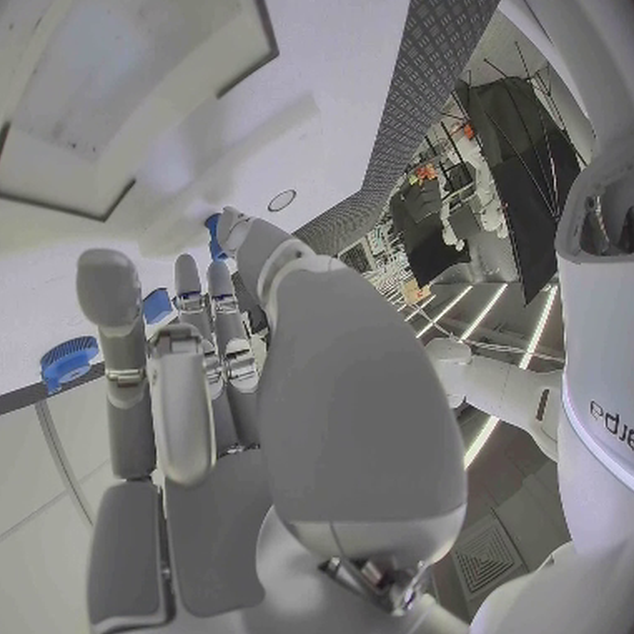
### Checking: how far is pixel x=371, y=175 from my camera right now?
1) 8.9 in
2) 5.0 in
1

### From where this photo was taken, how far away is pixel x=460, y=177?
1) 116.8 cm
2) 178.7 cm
2

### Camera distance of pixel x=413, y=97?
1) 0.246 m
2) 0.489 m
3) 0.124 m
3

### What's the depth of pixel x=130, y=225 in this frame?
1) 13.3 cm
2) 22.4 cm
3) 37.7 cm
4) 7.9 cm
4

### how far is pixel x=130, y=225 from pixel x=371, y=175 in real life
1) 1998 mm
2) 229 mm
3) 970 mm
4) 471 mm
2

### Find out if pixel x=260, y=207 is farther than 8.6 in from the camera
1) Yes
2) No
2

